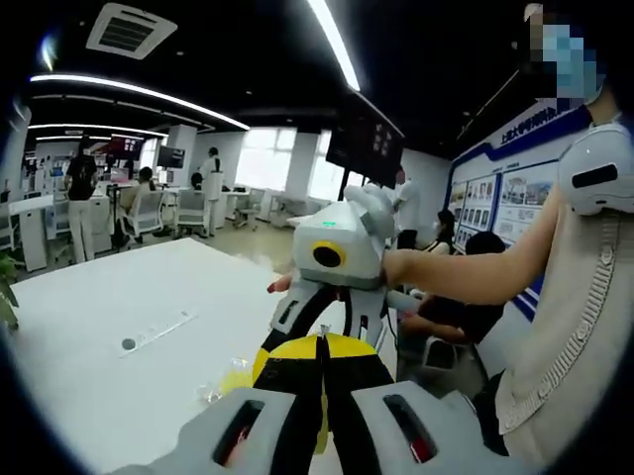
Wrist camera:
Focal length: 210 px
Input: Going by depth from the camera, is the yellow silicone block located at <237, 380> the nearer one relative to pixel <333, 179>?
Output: yes
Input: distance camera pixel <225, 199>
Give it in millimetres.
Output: The camera is 3999 millimetres from pixel <225, 199>.
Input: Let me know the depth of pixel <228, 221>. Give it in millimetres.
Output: I'd estimate 4701 millimetres.
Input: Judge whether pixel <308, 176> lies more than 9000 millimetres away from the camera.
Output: no
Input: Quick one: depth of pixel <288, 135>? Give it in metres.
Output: About 5.062 metres.
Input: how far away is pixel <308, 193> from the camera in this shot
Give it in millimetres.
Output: That's 5111 millimetres.
